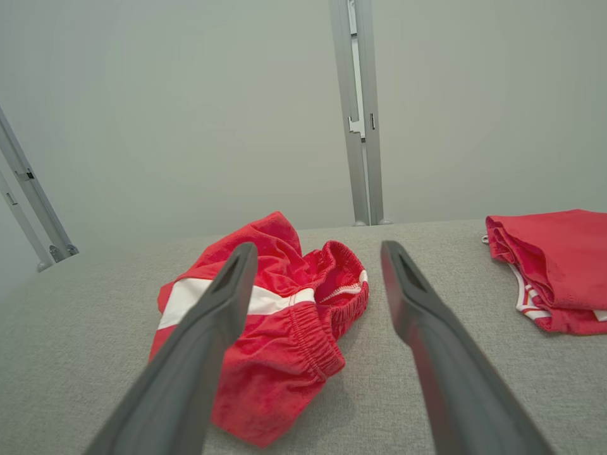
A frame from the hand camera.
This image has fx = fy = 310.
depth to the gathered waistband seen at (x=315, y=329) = 20.6 cm
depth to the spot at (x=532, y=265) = 30.1 cm
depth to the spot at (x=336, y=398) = 23.7 cm
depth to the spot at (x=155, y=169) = 87.5 cm
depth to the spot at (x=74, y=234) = 104.2 cm
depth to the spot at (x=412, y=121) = 69.2 cm
